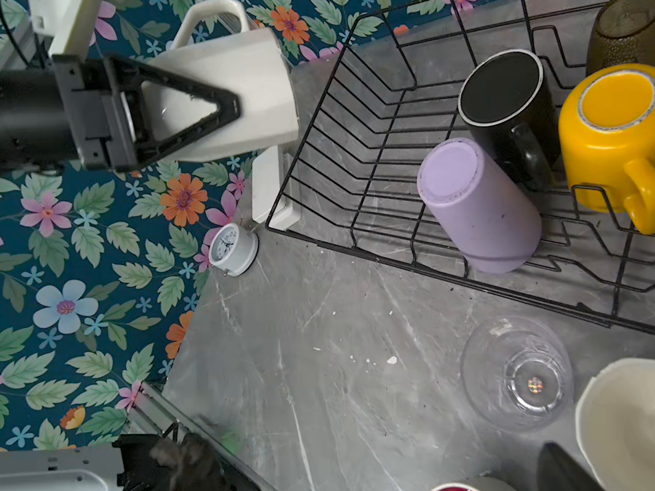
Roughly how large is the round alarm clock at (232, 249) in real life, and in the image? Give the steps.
Physical size ≈ 7.7 cm
Edge pixels: (223, 269), (243, 229)
Size in pixels = √((243 - 223)² + (269 - 229)²) = 45 px
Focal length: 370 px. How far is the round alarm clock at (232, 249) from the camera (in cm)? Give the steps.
Distance = focal length × physical size / size in pixels = 370 × 7.7 / 45 = 63.3 cm
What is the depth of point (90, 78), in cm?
22.9
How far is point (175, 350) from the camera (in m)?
0.80
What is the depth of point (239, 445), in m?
0.54
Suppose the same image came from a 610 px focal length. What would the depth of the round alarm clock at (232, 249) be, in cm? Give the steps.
Distance = focal length × physical size / size in pixels = 610 × 7.7 / 45 = 104.4 cm
